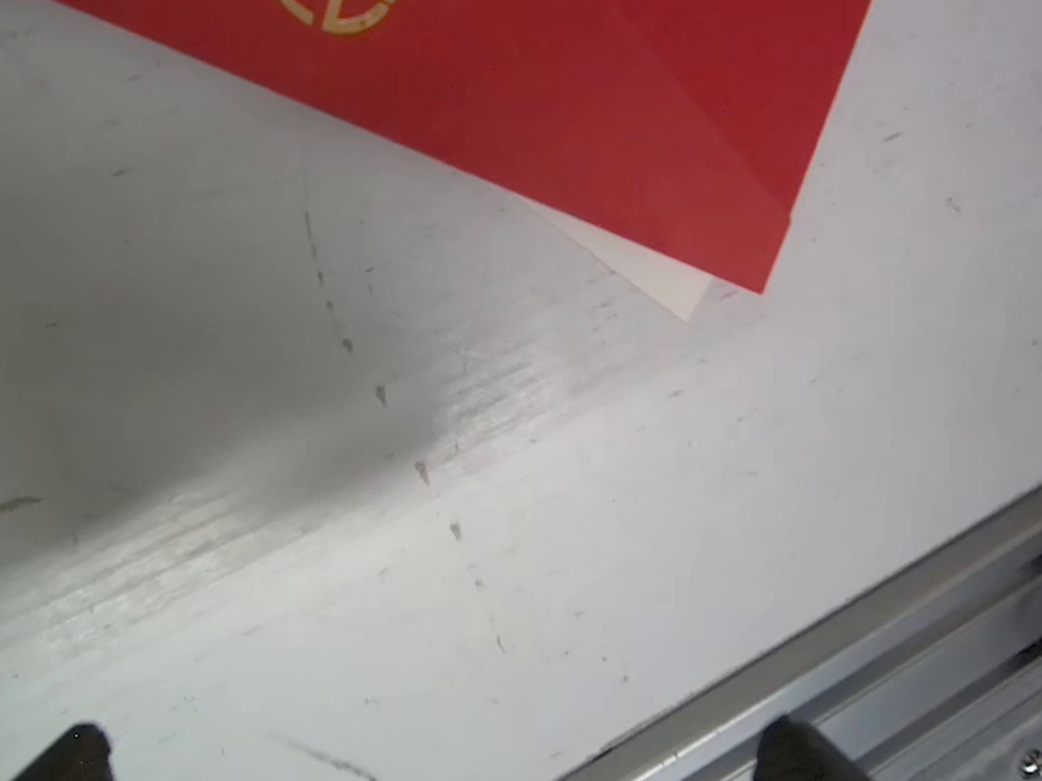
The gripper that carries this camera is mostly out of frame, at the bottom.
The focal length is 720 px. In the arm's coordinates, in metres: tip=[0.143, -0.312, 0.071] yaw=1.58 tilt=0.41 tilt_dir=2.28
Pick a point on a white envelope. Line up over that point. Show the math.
White envelope: at (652, 267)
Going straight down, the gripper lands at: (362, 547)
Error right in the picture ≈ 0.066 m
Error up in the picture ≈ 0.053 m
Picture right, in the arm's axes = (cos(yaw), sin(yaw)) = (cos(1.58), sin(1.58)) = (-0.009, 1.000)
Picture up, in the arm's axes = (-sin(yaw), cos(yaw)) = (-1.000, -0.009)
Move = error right × picture right + error up × picture up = 0.066 × (-0.009, 1.000) + 0.053 × (-1.000, -0.009) = (-0.054, 0.066) m
Goal = tip + move = (0.143, -0.312) + (-0.054, 0.066) = (0.089, -0.246) m
Distance to move = √((-0.054)² + 0.066²) = 0.085 m
Already lined up (within 0.02 m)? 0.085 ≥ 0.02, so no
